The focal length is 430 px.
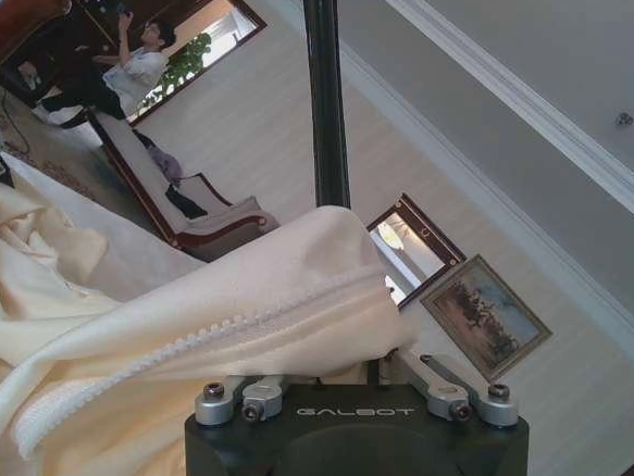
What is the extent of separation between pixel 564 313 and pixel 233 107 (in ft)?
11.352

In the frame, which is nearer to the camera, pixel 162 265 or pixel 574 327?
pixel 162 265

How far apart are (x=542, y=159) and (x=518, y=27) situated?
849mm

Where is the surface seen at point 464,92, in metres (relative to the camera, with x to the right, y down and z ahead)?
(1.047, -1.027, 3.019)

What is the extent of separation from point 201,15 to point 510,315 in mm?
4370

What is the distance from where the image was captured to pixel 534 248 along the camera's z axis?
3394mm

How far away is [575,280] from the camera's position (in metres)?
3.272

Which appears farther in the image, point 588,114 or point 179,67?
point 179,67

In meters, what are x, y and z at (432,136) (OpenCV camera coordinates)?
(1.027, -0.905, 3.803)

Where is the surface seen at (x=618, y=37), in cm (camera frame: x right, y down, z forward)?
(138.2, -92.1, 195.1)

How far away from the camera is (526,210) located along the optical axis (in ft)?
11.034

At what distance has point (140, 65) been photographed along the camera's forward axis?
342.9cm

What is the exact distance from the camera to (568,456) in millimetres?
2942

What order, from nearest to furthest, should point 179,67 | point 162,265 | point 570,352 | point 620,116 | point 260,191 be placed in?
1. point 162,265
2. point 620,116
3. point 570,352
4. point 260,191
5. point 179,67

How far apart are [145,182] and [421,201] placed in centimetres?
223.6

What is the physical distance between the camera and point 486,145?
3241 mm

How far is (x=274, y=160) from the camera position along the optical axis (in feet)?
13.081

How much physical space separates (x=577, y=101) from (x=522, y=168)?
0.723 metres

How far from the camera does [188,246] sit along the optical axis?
9.930ft

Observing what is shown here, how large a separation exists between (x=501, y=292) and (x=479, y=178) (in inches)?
38.69

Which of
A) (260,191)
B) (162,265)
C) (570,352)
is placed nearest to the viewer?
(162,265)

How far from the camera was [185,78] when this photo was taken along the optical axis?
4443 millimetres

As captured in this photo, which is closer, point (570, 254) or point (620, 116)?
point (620, 116)
